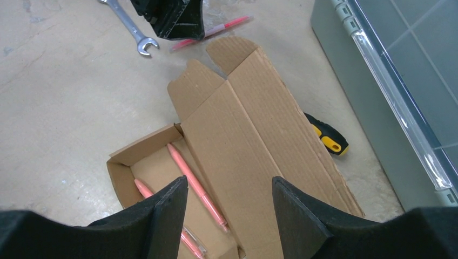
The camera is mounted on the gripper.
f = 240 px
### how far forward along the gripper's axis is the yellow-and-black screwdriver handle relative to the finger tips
Roughly 12.8 cm.

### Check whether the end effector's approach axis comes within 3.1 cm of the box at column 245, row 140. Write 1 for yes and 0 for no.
0

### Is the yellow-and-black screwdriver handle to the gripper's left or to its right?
From what I can see, right.

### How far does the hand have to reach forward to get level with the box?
About 8.0 cm along the axis.

